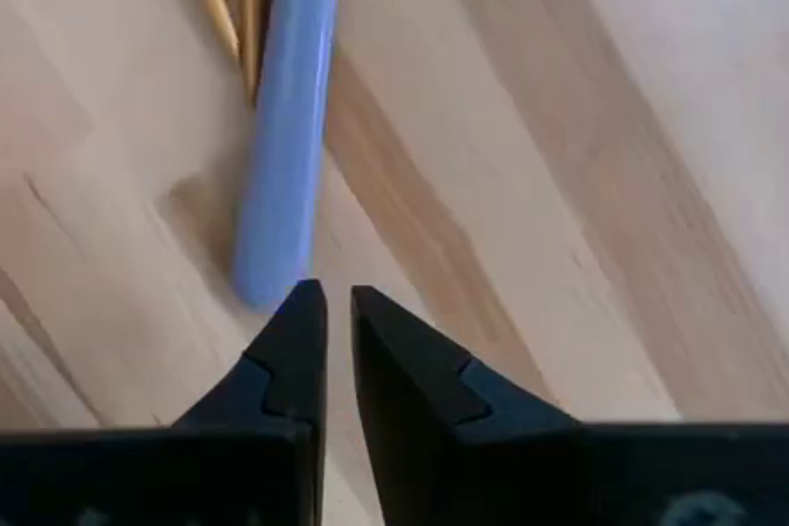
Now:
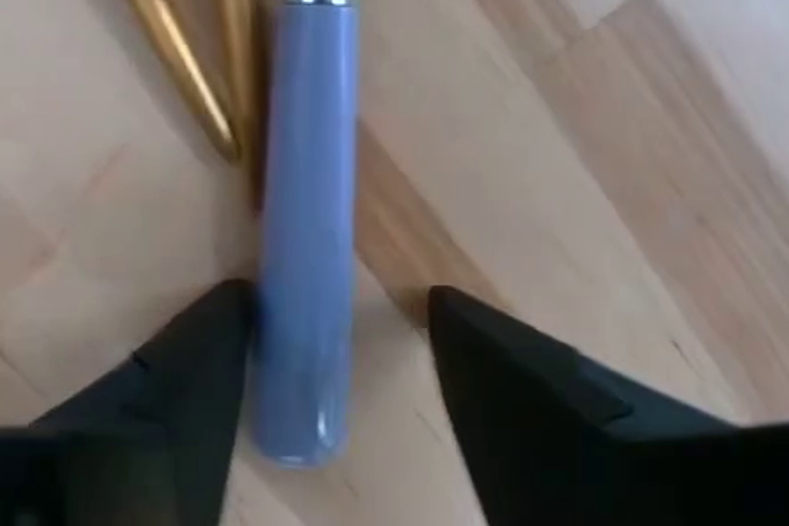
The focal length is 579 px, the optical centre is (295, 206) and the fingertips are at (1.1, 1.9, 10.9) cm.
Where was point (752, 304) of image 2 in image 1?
[634, 228]
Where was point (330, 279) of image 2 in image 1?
[302, 161]
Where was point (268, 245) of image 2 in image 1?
[258, 134]
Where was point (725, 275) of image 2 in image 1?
[613, 197]
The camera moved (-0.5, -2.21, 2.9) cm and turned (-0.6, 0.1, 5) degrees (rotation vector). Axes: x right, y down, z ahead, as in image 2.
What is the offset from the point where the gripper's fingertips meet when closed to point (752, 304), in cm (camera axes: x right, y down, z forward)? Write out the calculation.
Same point in image 1: (634, 228)
Lens distortion: small
Corrected for the turn = (634, 228) rotated by (0.6, -0.1, -5) degrees = (633, 192)
Shift in x = 633 − 752 = -119 px
Pixels from centre = 633 − 295 = 338 px
Depth = (focal length × move right − pixels from centre × move ahead) ÷ shift = (579 × (-0.5) − 338 × 2.9) ÷ (-119) = (-289.5 − 980.2) ÷ (-119) = -1269.7 ÷ (-119) = 10.7 cm
Right of the camera ≈ 8.6 cm
Down from the camera ≈ 1.8 cm
Offset = (right, down, depth) − fingertips = (8.6, 1.8, 10.7) − (1.1, 1.9, 10.9) = (7.5, -0.1, -0.2) cm
Is that point where the fingertips would close? no
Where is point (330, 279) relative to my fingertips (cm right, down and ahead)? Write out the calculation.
Same point in image 1: (302, 161)
Lens distortion: small
Corrected for the turn = (302, 161) rotated by (0.6, -0.1, -5) degrees = (297, 155)
Shift in y = 155 − 279 = -124 px
Pixels from centre = 155 − 206 = -51 px
Depth = (focal length × move down − pixels from centre × move ahead) ÷ shift = (579 × (-2.21) − (-51) × 2.9) ÷ (-124) = (-1279.59 − (-147.9)) ÷ (-124) = -1131.69 ÷ (-124) = 9.1 cm
Right of the camera = (x − centre x) × depth ÷ focal length = (330 − 295) × 9.1 ÷ 579 = 0.6 cm
Down from the camera = (y − centre y) × depth ÷ focal length = (279 − 206) × 9.1 ÷ 579 = 1.1 cm
Offset = (right, down, depth) − fingertips = (0.6, 1.1, 9.1) − (1.1, 1.9, 10.9) = (-0.5, -0.8, -1.8) cm
Is that point where the fingertips would close? maybe
